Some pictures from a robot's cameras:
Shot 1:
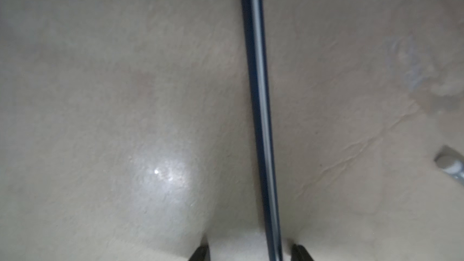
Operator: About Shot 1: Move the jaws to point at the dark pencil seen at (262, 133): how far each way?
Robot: Right: 0.003 meters; up: 0.063 meters.
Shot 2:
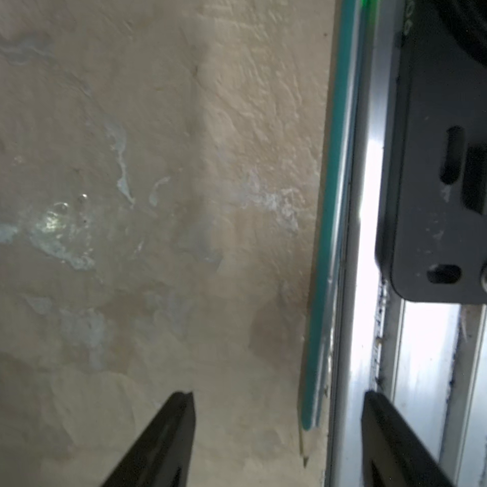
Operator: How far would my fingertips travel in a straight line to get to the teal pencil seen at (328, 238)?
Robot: 0.050 meters.
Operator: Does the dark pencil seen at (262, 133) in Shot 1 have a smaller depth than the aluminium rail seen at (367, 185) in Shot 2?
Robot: Yes.
